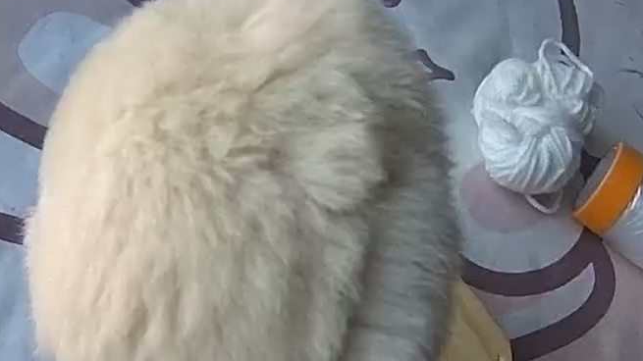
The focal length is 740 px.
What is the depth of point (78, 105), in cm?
12.6
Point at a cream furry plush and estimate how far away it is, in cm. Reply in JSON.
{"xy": [245, 252], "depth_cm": 10.6}
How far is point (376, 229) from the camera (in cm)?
11.2
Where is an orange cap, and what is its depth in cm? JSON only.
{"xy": [611, 190], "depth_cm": 29.4}
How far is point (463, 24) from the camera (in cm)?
37.6
